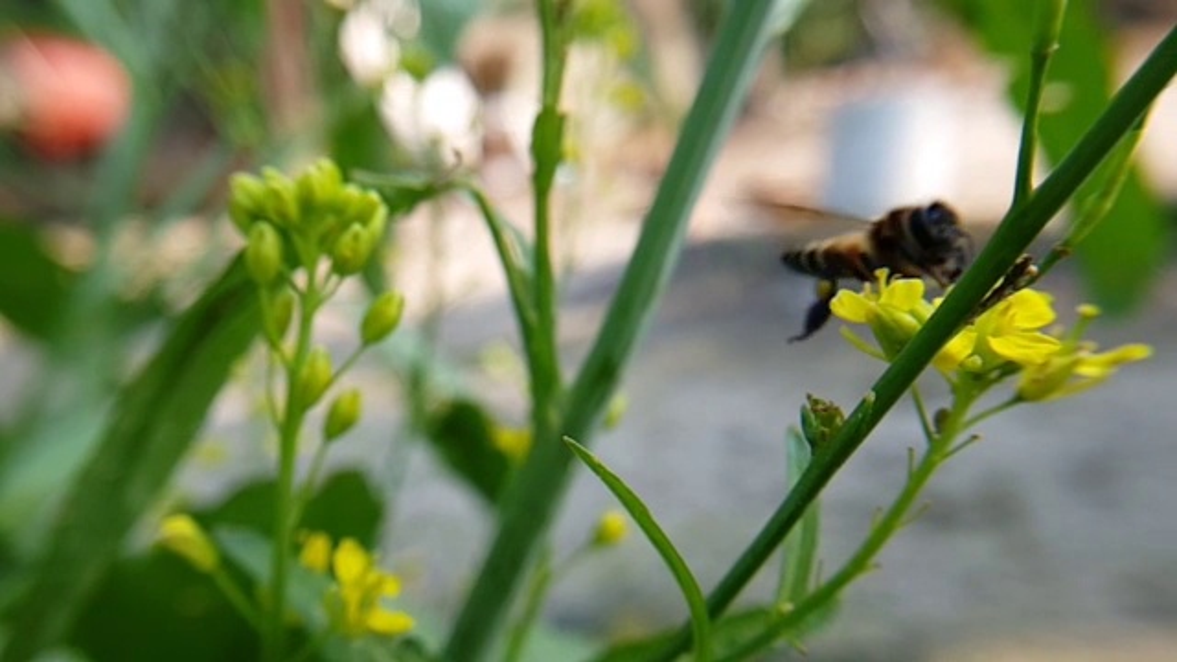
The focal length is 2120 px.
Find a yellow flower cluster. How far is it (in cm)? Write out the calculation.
Pixel: (988, 337)
Edge pixels: (834, 304), (1146, 355)
Size in the image = sqrt((1146 - 834)^2 + (355 - 304)^2) = 316 px
True size: about 2.0 cm
Distance = focal length * true size / size in the image = 2120 * 2.0 / 316 = 13.4 cm
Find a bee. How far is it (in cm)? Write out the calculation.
Pixel: (883, 249)
Edge pixels: (793, 269), (964, 230)
Size in the image = sqrt((964 - 793)^2 + (269 - 230)^2) = 175 px
True size: about 1.4 cm
Distance = focal length * true size / size in the image = 2120 * 1.4 / 175 = 17.0 cm
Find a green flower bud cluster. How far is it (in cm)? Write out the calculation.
Pixel: (306, 221)
Edge pixels: (230, 216), (385, 227)
Size in the image = sqrt((385 - 230)^2 + (227 - 216)^2) = 155 px
True size: about 1.2 cm
Distance = focal length * true size / size in the image = 2120 * 1.2 / 155 = 16.4 cm
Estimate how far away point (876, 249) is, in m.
0.175
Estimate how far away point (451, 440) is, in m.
0.241
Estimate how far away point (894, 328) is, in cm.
13.6
